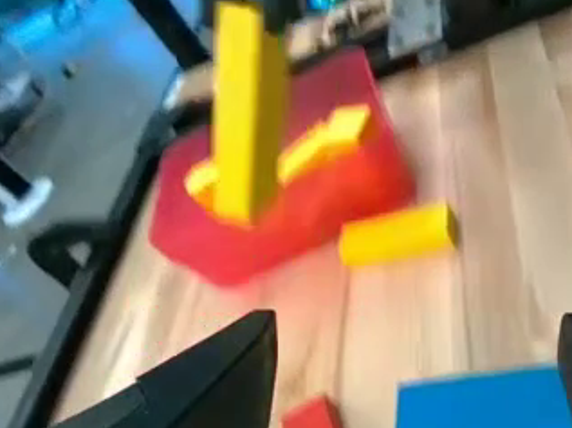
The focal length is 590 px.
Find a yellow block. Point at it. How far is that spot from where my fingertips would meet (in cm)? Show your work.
Where the fingertips would meet: pixel (424, 341), depth ≈ 11.0 cm
Yellow block: pixel (414, 232), depth ≈ 37.0 cm
Forward = object depth - fingertip depth = 37.0 - 11.0 = 26.0 cm
Right of the fingertips ≈ 1.8 cm
Down from the fingertips ≈ -2.3 cm
Distance = √(forward² + right² + down²) = √(26.0² + 1.8² + (-2.3)²) = 26.2 cm
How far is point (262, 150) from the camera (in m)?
0.203
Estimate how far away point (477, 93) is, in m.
0.457
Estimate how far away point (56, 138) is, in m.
3.378
